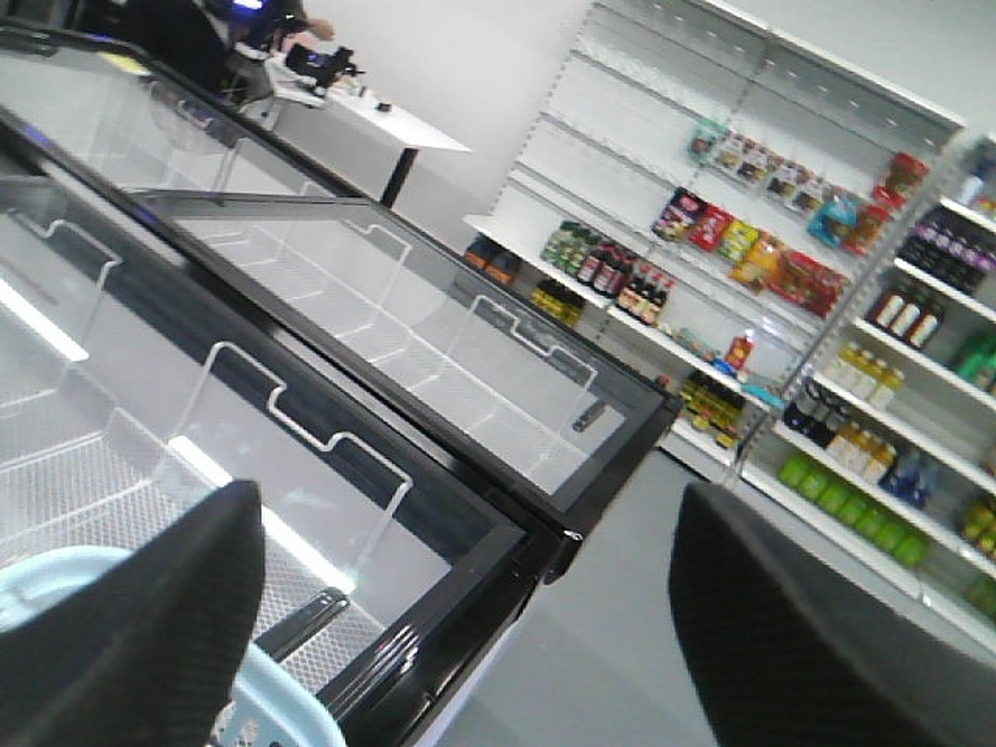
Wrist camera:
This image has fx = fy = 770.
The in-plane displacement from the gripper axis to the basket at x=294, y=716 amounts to 3.5 inches to the left and 9.6 inches down.
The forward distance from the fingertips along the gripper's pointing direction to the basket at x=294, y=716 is 7.5 inches.
